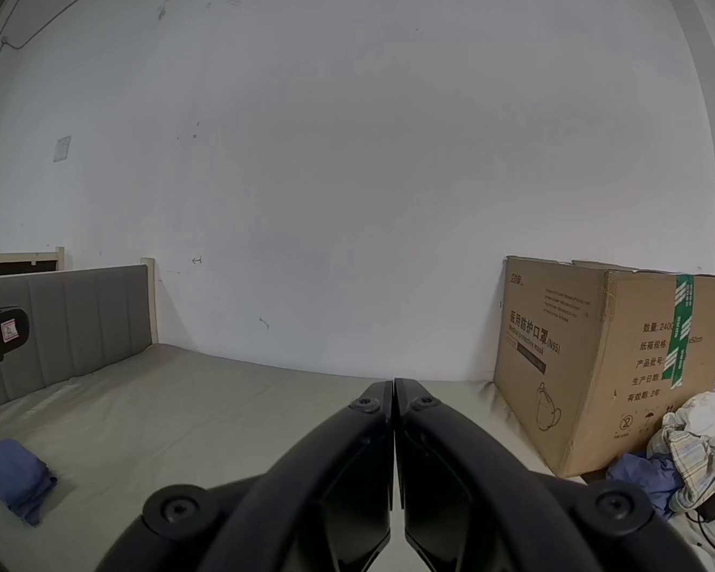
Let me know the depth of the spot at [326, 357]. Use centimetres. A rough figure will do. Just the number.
119
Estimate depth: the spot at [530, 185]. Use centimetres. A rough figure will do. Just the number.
100
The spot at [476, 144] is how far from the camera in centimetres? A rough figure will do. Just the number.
101
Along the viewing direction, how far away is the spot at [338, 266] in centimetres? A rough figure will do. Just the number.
114
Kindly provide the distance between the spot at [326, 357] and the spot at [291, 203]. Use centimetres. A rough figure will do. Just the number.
61
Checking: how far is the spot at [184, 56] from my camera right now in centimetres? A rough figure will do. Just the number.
111
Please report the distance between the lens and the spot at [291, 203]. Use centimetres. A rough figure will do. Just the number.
113
